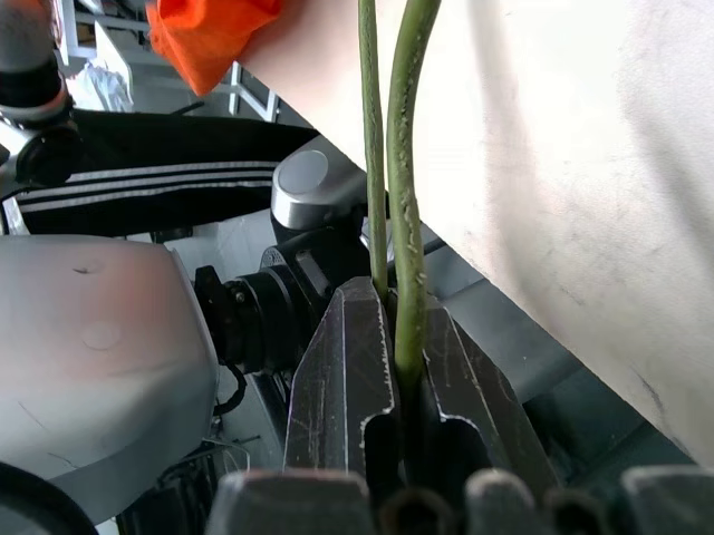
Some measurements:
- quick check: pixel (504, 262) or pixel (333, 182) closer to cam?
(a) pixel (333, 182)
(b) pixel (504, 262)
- (b) pixel (504, 262)
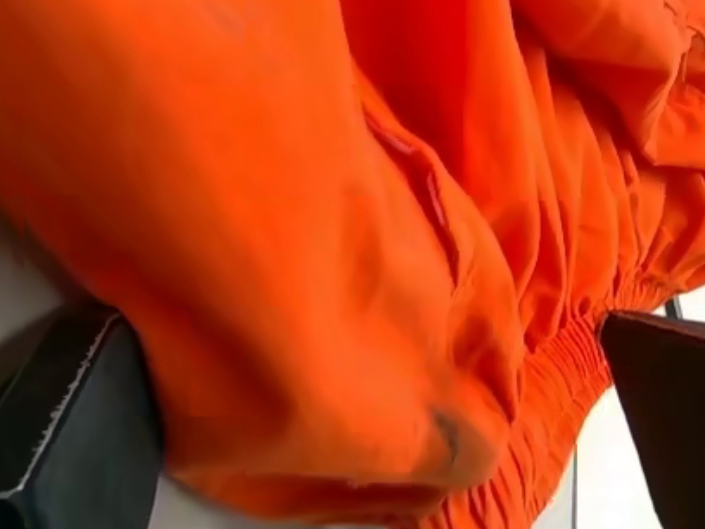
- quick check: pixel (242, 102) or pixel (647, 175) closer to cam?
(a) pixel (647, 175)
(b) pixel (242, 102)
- (b) pixel (242, 102)
